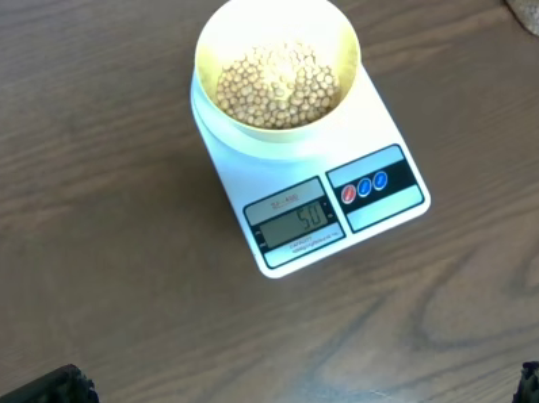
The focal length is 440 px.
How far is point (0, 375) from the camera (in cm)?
33.6
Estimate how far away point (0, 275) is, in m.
0.355
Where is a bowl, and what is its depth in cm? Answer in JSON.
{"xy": [248, 25], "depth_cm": 34.3}
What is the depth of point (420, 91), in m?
0.402
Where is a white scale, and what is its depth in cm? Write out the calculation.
Position in the image: (324, 190)
Edge pixels: (224, 183), (387, 111)
Span in pixels = sqrt((387 - 224)^2 + (183 - 111)^2) = 178 px
Physical span ≈ 15.0 cm
Distance = focal length * physical span / span in pixels = 440 * 15.0 / 178 = 37.1 cm
